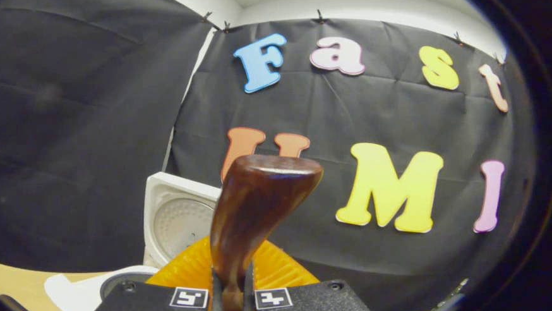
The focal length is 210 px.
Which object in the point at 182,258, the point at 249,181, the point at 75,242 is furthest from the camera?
the point at 75,242

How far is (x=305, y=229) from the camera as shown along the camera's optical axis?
62.6cm

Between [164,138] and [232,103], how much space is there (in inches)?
13.96

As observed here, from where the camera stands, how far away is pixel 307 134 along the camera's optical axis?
2.377 ft

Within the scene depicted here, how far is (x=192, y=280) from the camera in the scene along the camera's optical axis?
77 millimetres

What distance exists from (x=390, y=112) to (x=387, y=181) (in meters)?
0.293

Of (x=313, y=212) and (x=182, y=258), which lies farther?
(x=313, y=212)

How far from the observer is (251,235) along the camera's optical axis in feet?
0.249

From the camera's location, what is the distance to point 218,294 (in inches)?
2.79

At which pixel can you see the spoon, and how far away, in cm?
(260, 200), 6.9 cm

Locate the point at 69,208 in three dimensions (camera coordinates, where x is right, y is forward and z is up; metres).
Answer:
(-0.901, 0.502, -0.290)

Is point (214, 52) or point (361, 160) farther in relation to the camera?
point (214, 52)

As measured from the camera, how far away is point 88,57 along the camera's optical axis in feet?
1.571

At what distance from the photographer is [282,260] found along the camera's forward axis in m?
0.107

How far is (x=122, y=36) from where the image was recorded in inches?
23.55

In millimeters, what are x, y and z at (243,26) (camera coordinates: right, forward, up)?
(-134, 908, 828)

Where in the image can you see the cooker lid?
(175, 225)

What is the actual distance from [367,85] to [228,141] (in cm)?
62.1

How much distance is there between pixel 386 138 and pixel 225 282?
0.732m
